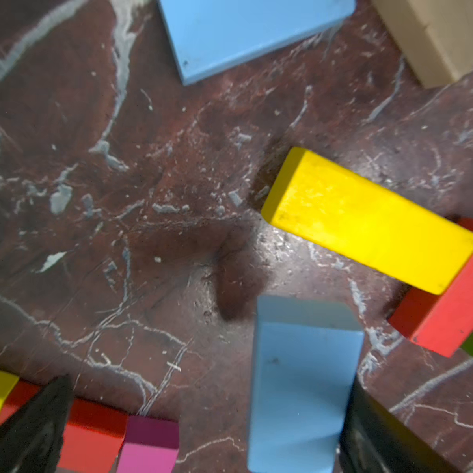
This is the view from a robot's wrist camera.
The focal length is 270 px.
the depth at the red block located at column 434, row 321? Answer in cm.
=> 13
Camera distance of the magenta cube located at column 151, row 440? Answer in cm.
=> 14
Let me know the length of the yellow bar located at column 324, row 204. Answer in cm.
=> 9
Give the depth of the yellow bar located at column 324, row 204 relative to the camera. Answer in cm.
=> 11
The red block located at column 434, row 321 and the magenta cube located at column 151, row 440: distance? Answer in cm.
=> 15
